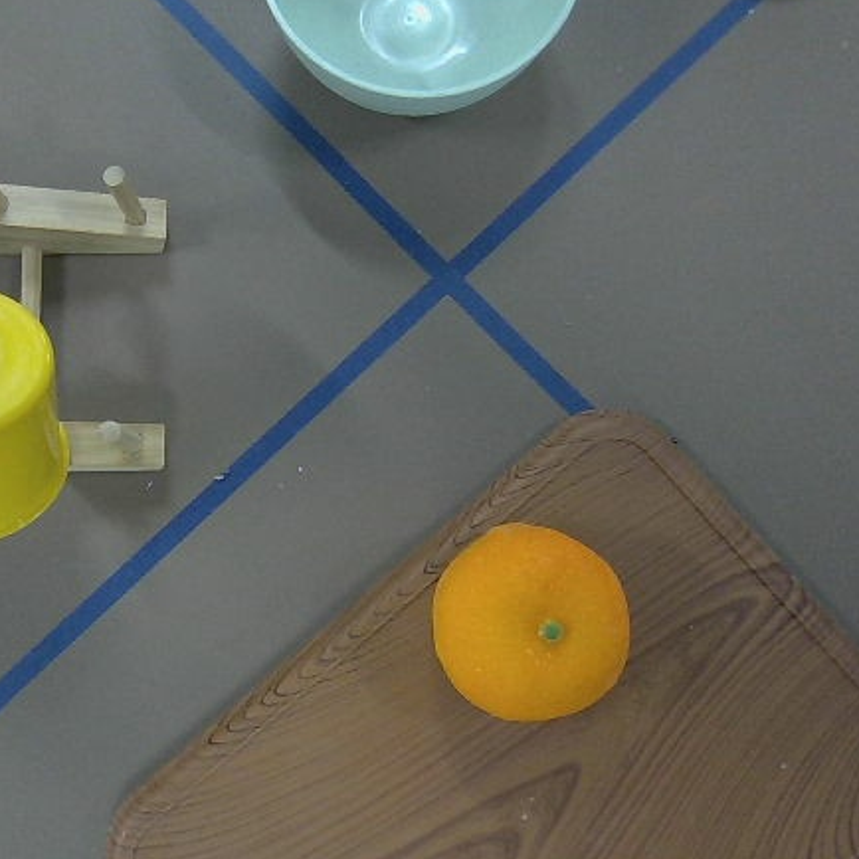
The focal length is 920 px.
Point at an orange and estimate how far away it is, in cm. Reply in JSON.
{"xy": [531, 618], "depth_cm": 32.9}
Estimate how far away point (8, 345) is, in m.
0.318
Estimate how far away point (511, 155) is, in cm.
42.1
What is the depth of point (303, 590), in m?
0.400
